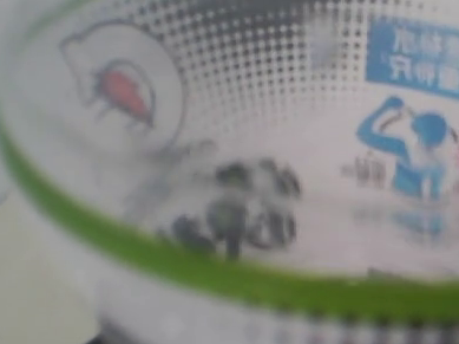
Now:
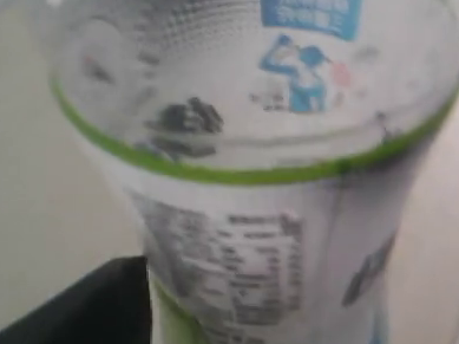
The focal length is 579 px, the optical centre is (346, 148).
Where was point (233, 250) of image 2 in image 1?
moved
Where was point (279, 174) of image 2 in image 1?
moved
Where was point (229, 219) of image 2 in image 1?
moved
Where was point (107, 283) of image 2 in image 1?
on the gripper
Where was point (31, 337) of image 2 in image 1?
on the gripper
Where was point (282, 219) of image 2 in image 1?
moved
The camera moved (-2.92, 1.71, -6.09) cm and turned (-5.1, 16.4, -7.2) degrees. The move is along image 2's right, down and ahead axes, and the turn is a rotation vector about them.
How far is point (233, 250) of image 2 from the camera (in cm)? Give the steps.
Same point in image 1: it moved, so can't triangulate
Depth ≈ 9.6 cm
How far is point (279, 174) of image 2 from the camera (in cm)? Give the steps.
Same point in image 1: it moved, so can't triangulate
Depth ≈ 8.0 cm
